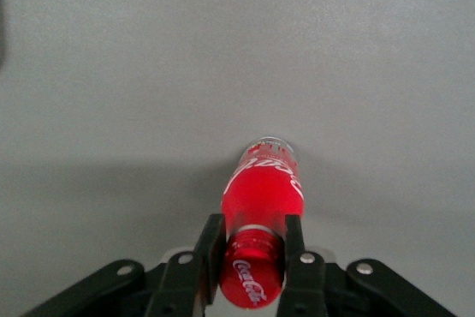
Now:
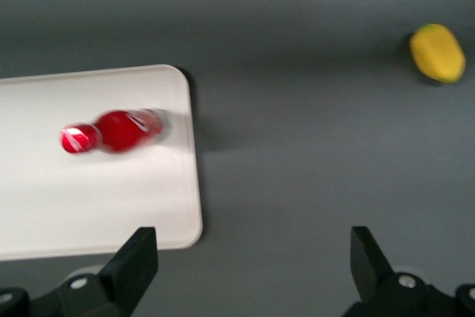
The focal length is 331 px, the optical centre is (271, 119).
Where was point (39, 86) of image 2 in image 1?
out of view
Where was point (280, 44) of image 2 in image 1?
out of view
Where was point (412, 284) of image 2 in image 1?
on the gripper
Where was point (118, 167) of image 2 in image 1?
out of view
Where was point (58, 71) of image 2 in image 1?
out of view
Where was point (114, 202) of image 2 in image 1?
out of view
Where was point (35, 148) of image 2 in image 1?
out of view
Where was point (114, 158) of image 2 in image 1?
out of view
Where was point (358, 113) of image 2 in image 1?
out of view
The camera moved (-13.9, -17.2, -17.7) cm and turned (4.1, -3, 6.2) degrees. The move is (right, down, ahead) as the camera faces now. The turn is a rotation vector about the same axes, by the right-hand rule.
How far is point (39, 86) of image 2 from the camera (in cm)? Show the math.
Match in image 1: out of view, so can't triangulate
Depth by eye ≈ 48.2 cm
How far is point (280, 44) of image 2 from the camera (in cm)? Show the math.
Match in image 1: out of view, so can't triangulate
Depth by eye ≈ 47.5 cm
